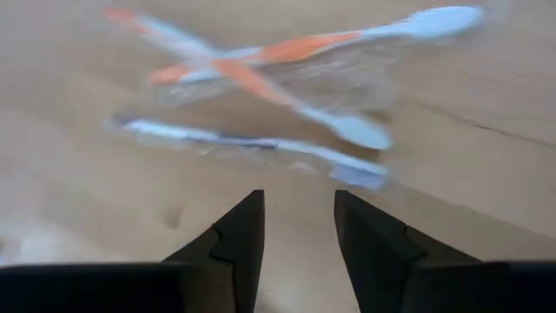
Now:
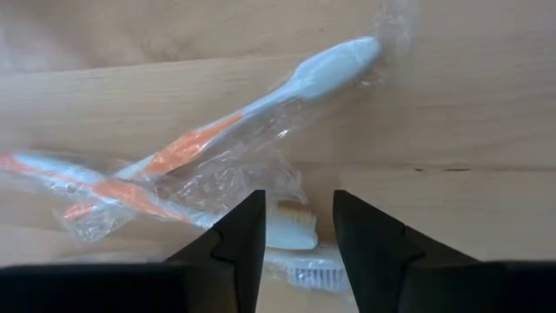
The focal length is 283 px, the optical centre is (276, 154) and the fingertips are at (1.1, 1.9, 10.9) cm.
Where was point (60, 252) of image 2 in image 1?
[126, 110]
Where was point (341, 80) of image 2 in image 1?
[442, 33]
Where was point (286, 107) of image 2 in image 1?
[393, 41]
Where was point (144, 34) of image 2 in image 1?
out of view
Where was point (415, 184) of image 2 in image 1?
[454, 130]
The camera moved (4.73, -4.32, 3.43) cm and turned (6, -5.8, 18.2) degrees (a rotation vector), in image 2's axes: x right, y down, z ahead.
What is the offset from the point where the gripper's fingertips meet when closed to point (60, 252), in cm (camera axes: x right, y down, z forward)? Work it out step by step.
In image 1: (126, 110)
Lens distortion: small
Corrected for the turn = (126, 110) rotated by (-6, 5.8, -18.2) degrees = (160, 183)
Disparity in x = 160 - 60 = 100 px
Pixels from centre = 160 - 276 = -116 px
Depth = (focal length * move right - pixels from centre * move ahead) / disparity = (283 * 4.73 - (-116) * 3.43) / 100 = (1338.59 - (-397.88)) / 100 = 1736.47 / 100 = 17.4 cm
Right of the camera: about -13.5 cm
Down from the camera: about 6.1 cm
From the fingertips = (right, down, depth) - fingertips = (-13.5, 6.1, 17.4) - (1.1, 1.9, 10.9) = (-14.6, 4.2, 6.5) cm
If I closed now, would that point be between the fingertips? no
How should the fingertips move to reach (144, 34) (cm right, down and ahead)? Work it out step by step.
In image 1: out of view, so can't triangulate
Depth: about 12.5 cm
Right of the camera = (x - centre x) * depth / focal length = (144 - 276) * 12.5 / 283 = -5.8 cm
Down from the camera = (y - centre y) * depth / focal length = (34 - 154) * 12.5 / 283 = -5.3 cm
From the fingertips = (right, down, depth) - fingertips = (-5.8, -5.3, 12.5) - (1.1, 1.9, 10.9) = (-6.9, -7.2, 1.6) cm
If I closed now, would that point be between the fingertips? no
